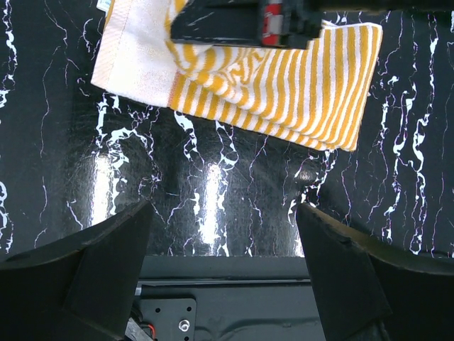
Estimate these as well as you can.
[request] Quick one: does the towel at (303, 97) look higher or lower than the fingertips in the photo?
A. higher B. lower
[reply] A
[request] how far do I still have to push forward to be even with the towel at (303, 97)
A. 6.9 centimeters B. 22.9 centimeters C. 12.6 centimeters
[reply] B
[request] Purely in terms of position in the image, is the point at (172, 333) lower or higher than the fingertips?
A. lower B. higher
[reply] A
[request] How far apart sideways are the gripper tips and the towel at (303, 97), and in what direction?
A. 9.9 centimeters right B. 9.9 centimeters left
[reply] A
